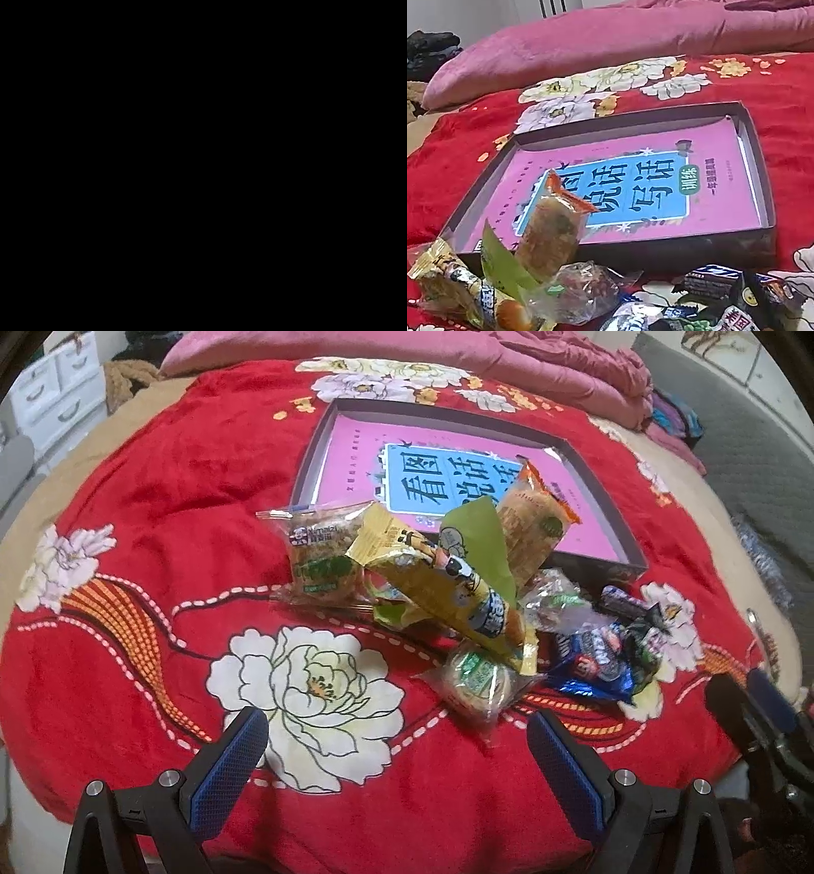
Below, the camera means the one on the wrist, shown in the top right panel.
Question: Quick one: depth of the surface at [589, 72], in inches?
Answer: That's 28.1 inches.

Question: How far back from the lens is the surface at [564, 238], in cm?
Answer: 23.3 centimetres from the camera.

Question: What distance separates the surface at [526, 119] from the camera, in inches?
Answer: 23.0 inches, roughly.

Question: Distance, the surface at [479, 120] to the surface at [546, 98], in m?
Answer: About 0.134 metres, straight-line.

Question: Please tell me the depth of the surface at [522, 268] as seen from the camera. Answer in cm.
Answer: About 23.3 centimetres from the camera.

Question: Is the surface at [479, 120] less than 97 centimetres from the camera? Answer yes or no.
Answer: Yes.

